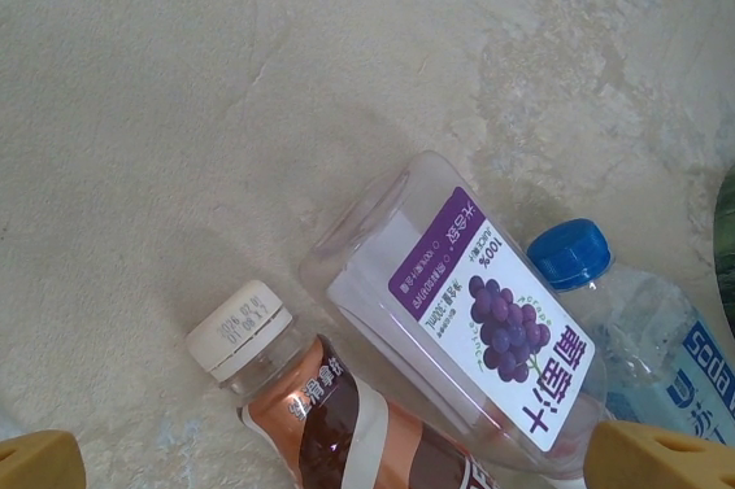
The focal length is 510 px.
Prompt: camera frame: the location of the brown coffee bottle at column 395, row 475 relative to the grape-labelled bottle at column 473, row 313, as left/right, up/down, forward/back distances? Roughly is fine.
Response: 0.03 m left, 0.05 m down, 0.03 m back

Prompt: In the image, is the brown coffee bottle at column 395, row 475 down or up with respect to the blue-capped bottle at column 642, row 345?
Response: Down

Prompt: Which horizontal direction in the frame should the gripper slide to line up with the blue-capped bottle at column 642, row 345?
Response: Right

